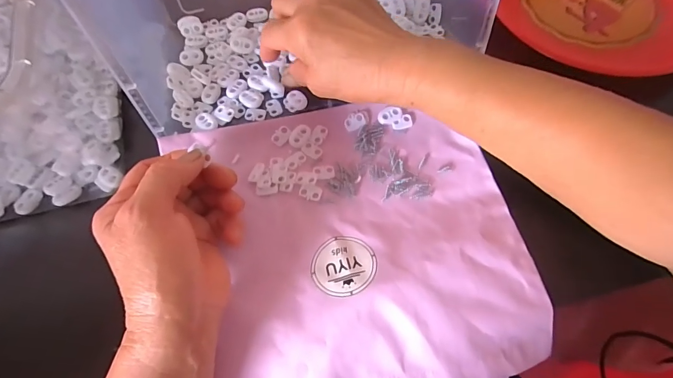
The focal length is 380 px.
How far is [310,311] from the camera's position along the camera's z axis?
0.26 meters

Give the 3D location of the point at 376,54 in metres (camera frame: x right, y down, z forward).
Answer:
(0.027, -0.091, 0.254)

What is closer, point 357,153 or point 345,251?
point 345,251

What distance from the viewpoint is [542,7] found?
15.14 inches

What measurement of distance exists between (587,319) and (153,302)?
2.740ft

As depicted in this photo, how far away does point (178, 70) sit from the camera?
342mm

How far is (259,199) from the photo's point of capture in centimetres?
30.7

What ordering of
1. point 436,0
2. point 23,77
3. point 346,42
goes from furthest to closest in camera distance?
point 436,0 > point 346,42 > point 23,77

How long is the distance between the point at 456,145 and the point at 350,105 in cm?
9.9

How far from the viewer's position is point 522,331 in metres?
0.27

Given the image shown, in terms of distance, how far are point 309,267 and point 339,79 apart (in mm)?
139

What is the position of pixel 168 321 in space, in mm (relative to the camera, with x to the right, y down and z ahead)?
(-92, 72, 204)

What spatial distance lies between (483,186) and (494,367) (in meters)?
0.13

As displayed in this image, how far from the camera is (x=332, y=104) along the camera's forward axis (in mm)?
338

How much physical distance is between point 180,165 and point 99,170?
0.399 feet

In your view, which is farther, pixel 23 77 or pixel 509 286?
pixel 509 286

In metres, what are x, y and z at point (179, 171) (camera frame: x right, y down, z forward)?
(-0.099, -0.011, 0.237)

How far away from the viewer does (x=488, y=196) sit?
29.9 cm

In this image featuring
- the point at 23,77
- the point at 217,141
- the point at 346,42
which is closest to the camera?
the point at 23,77

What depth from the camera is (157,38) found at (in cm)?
37.5

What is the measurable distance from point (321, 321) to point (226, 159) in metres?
0.15

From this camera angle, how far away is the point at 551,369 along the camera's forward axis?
784mm
